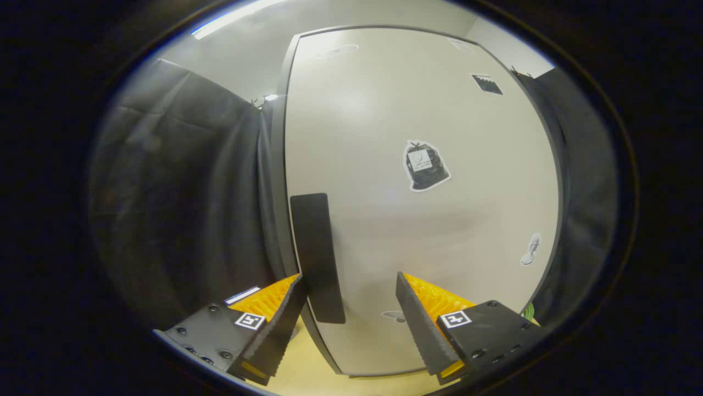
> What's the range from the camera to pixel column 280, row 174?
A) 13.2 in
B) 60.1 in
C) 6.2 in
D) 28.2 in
C)
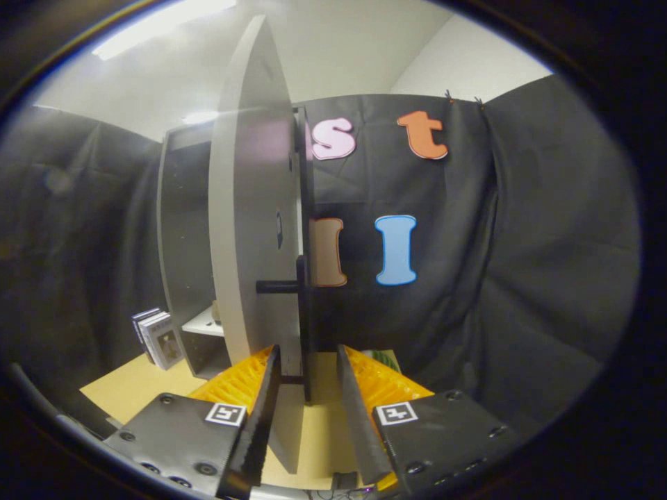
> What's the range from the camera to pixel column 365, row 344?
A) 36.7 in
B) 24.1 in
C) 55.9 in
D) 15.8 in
A)
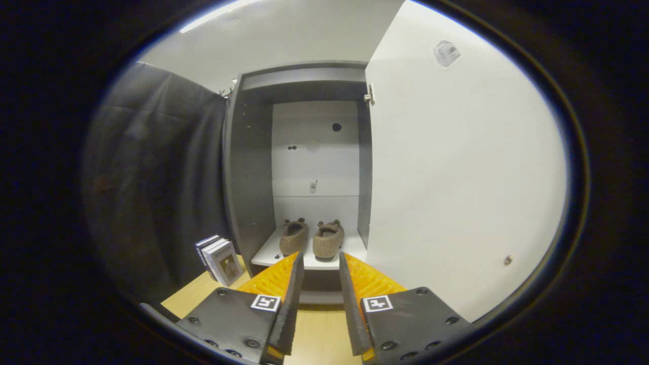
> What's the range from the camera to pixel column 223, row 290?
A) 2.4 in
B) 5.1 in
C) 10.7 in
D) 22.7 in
A)
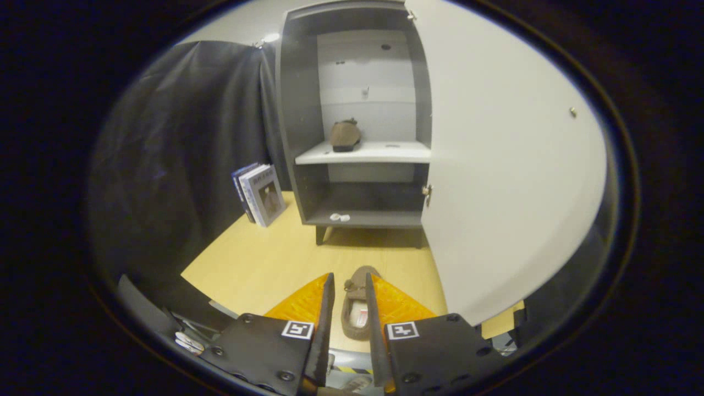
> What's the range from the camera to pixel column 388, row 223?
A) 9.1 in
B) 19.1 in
B)
